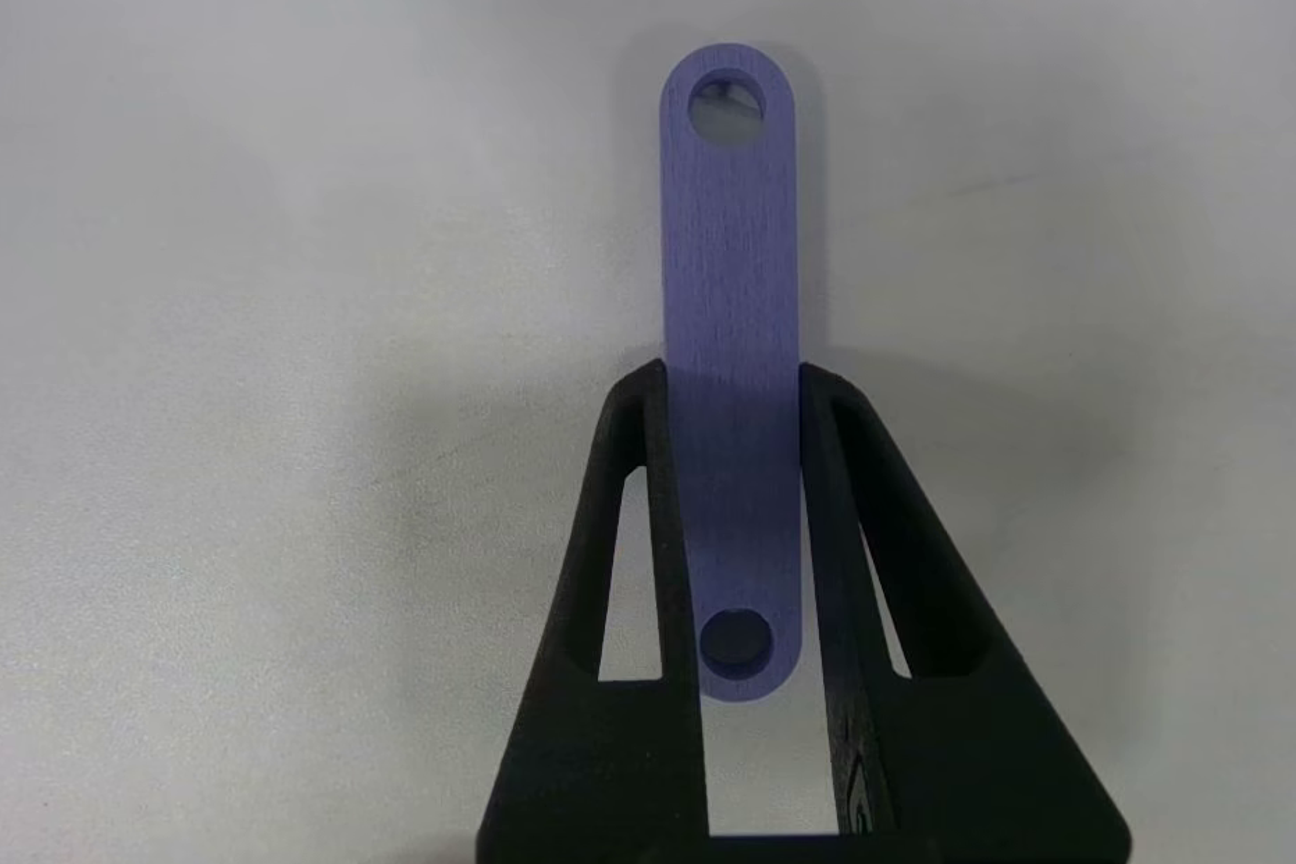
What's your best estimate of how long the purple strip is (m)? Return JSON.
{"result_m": 0.086}
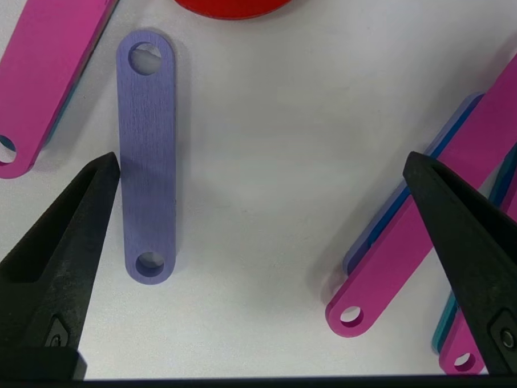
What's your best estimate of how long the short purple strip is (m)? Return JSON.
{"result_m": 0.089}
